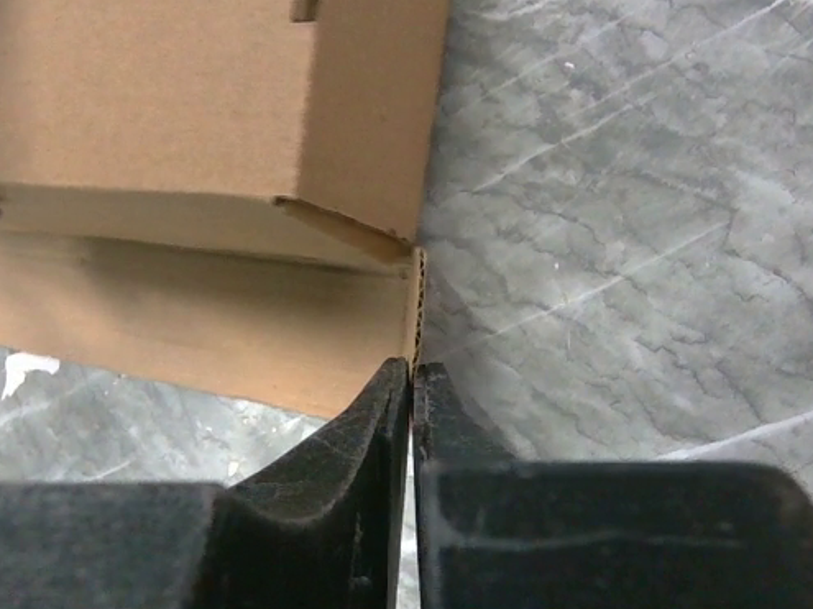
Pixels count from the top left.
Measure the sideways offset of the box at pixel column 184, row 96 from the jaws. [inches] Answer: Should be 1.7 inches to the left.
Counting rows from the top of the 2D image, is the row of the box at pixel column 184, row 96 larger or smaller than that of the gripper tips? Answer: The row number is smaller for the box at pixel column 184, row 96.
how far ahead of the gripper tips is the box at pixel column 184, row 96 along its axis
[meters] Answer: Estimated 0.021 meters.
